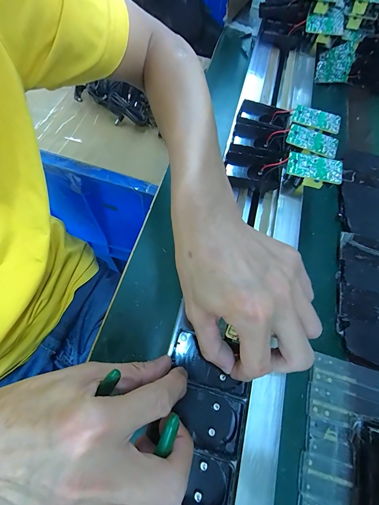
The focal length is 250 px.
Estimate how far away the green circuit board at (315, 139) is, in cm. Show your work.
Edge pixels: (288, 132), (337, 150)
Physical span ≈ 6.7 cm
Apparent span = √((337 − 288)² + (150 − 132)²) = 52 px
Distance = focal length × physical span / apparent span = 250 × 6.7 / 52 = 32.2 cm
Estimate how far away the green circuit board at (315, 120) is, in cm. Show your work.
Edge pixels: (290, 113), (340, 125)
Physical span ≈ 6.9 cm
Apparent span = √((340 − 290)² + (125 − 113)²) = 51 px
Distance = focal length × physical span / apparent span = 250 × 6.9 / 51 = 33.8 cm
